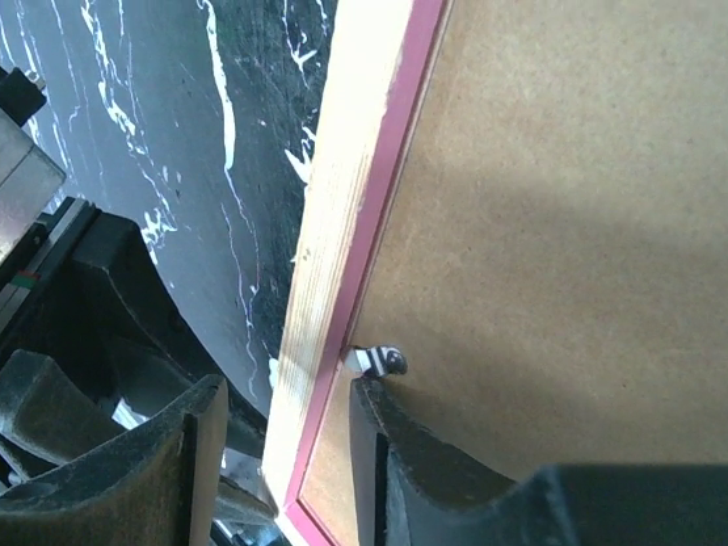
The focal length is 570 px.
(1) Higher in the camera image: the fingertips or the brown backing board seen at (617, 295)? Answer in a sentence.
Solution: In the camera image, the brown backing board seen at (617, 295) appears higher than the fingertips.
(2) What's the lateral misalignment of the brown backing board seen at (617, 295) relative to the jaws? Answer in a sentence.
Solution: The lateral shift required before the jaws line up with the brown backing board seen at (617, 295) is 5.4 cm right.
